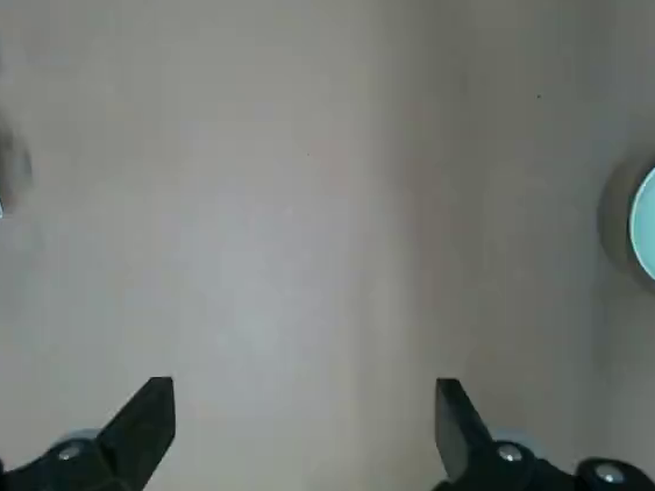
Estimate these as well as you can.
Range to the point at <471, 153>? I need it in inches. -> 22.5 in
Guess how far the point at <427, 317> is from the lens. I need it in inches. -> 23.9 in
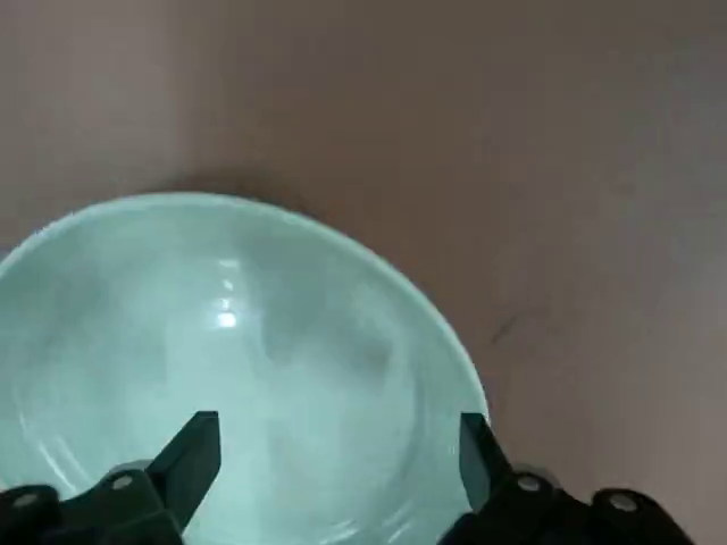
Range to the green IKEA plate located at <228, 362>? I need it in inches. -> 7.0 in
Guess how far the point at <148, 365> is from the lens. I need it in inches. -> 6.9 in
